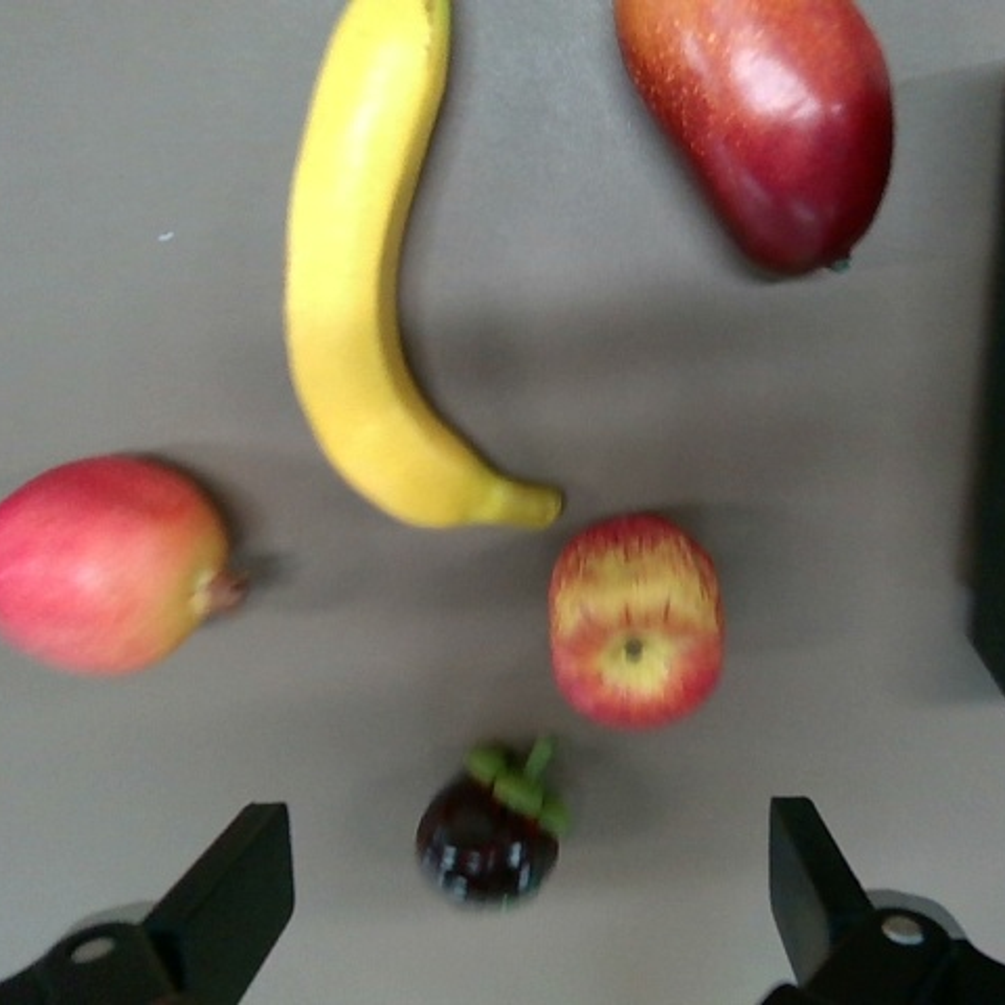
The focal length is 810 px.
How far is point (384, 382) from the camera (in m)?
0.28
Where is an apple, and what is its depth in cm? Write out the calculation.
Location: (633, 595)
Opposite edges: (636, 514), (636, 727)
Size in the image = 727 - 514 = 213 px
True size ≈ 8.0 cm
Distance from the camera = focal length * true size / size in the image = 810 * 8.0 / 213 = 30.4 cm
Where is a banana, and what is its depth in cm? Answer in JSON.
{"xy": [377, 430], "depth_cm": 28.2}
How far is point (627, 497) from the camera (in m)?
0.32
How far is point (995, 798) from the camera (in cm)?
38.4
